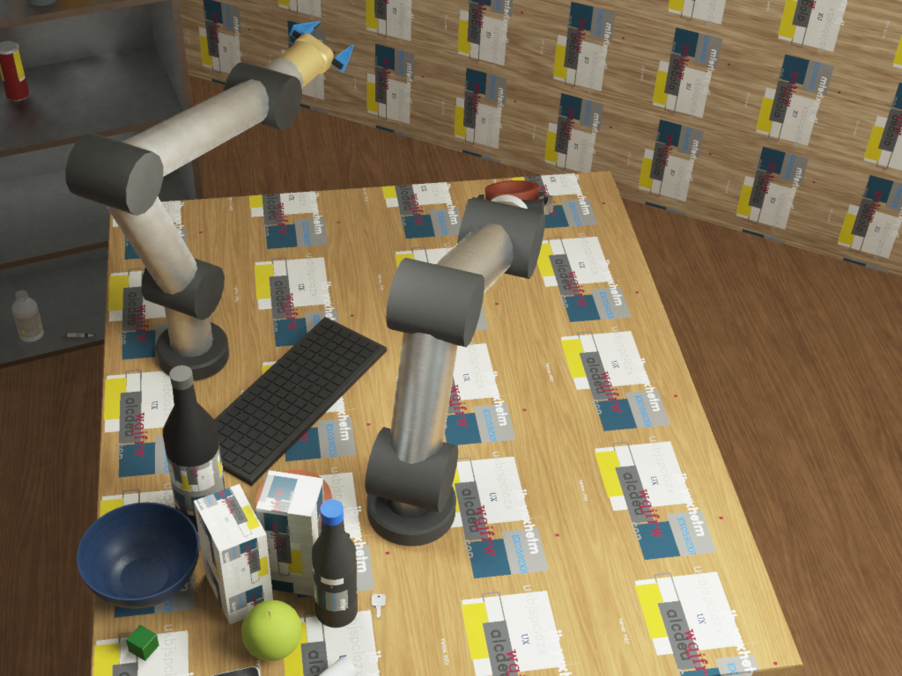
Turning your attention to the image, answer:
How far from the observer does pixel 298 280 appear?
7.835ft

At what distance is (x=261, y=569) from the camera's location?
5.980 feet

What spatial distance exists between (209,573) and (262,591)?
3.55 inches

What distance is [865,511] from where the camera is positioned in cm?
316.6

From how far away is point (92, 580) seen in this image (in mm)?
1881

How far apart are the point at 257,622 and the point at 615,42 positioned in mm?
2324

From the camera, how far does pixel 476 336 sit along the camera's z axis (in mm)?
2301

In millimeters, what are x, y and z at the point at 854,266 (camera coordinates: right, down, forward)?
(1150, -204, 3803)

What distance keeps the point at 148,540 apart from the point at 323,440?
0.322m

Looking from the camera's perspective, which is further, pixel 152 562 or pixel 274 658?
pixel 152 562

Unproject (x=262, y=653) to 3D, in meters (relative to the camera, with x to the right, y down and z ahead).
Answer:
(-0.254, 0.424, 1.791)

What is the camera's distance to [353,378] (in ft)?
7.223

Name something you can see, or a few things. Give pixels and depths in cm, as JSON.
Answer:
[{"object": "box", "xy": [291, 528], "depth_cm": 180.5}, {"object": "bottle", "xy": [191, 446], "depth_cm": 185.3}]

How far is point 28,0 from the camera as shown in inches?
111.25

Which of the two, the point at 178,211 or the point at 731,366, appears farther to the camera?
the point at 731,366

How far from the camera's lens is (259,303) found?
2.342 metres

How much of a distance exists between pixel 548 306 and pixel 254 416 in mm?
568

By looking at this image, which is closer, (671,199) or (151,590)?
(151,590)
